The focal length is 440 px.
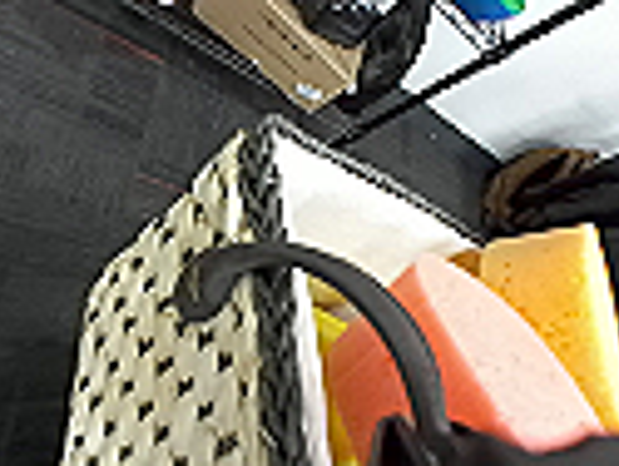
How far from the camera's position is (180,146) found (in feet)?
3.392

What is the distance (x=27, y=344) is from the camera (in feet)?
2.457

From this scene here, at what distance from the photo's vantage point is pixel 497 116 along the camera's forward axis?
164.6 centimetres

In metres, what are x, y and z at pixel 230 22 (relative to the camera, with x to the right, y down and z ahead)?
(-0.152, -0.406, 0.875)

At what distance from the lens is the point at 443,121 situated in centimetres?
168.8

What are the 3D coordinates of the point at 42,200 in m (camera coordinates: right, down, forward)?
(-0.479, -0.057, 0.821)

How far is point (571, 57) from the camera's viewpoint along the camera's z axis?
4.471 ft

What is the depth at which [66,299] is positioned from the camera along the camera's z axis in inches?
31.67

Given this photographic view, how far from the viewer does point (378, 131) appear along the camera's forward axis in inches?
60.72

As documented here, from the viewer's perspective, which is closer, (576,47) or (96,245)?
(96,245)

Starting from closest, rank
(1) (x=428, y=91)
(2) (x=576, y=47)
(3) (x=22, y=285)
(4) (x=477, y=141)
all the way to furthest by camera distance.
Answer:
1. (3) (x=22, y=285)
2. (1) (x=428, y=91)
3. (2) (x=576, y=47)
4. (4) (x=477, y=141)

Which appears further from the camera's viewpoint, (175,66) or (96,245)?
(175,66)

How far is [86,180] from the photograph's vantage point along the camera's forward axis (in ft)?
2.889

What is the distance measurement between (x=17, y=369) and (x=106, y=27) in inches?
27.97

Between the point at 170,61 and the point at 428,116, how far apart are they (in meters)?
0.969

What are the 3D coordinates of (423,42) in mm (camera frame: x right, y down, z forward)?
(233, -389, 904)

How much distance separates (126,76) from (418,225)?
0.843 metres

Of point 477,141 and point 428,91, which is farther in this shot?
point 477,141

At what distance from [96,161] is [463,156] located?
1453 millimetres

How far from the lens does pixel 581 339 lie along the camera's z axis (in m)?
0.288

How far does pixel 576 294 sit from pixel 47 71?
3.186 feet

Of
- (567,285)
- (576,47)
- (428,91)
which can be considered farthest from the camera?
(576,47)

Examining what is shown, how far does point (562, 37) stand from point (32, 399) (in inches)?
62.57
